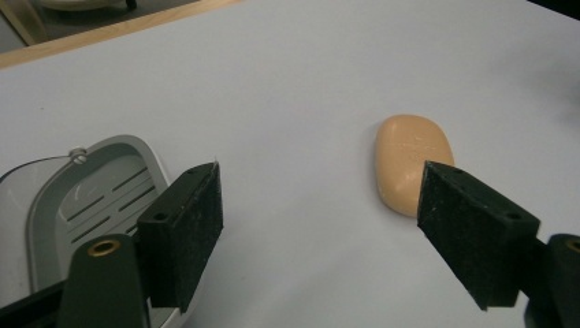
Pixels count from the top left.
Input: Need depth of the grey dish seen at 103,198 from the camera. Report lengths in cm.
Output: 18.1 cm.
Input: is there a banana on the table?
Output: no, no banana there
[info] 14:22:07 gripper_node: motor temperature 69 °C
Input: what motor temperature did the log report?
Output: the log reported a motor temperature of 69 °C.
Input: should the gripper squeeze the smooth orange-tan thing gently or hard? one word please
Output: gently
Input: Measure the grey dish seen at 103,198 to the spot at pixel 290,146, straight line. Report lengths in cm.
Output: 13.9 cm.
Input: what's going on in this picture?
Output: a gripper with two black jaws is over a white table, with a smooth orange-tan rounded block by the right jaw and a slotted grey tray on the left.
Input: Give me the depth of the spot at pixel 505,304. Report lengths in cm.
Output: 7.0 cm.
